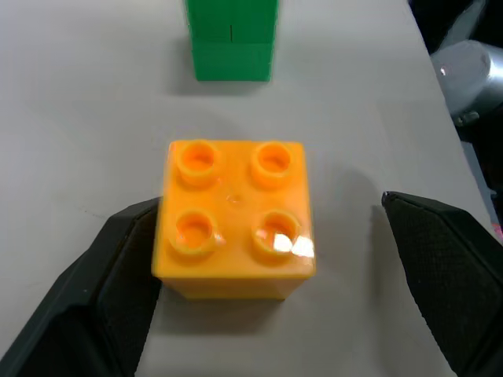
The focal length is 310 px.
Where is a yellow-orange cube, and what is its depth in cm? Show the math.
Position in the image: (235, 212)
Endpoints: (158, 219), (310, 220)
Span in pixels = √((310 - 158)² + (220 - 219)²) = 152 px
True span ≈ 3.6 cm
Depth = focal length × true span / span in pixels = 310 × 3.6 / 152 = 7.3 cm
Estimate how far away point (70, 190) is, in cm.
10.6
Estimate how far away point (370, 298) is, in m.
0.094
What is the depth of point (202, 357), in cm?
8.5
